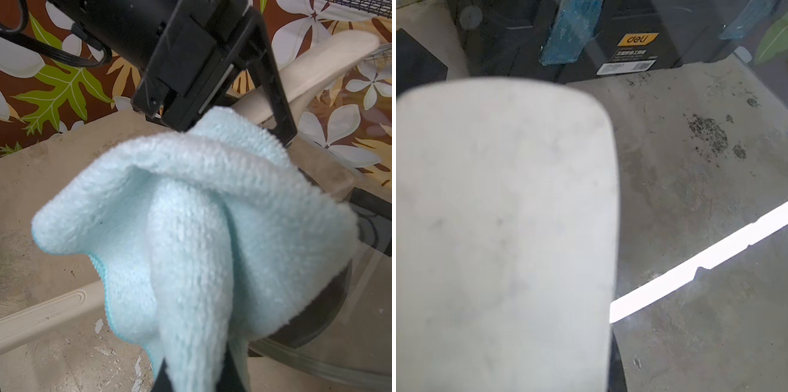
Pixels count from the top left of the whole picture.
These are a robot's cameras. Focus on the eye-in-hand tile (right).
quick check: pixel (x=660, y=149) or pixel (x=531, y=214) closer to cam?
pixel (x=531, y=214)
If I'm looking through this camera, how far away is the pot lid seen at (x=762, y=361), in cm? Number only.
46.3
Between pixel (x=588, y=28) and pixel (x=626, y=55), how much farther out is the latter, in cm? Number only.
10.8
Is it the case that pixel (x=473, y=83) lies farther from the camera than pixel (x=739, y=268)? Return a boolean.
false
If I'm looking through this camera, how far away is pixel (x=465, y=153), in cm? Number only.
6.1
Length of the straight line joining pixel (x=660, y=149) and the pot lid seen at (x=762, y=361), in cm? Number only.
23.2
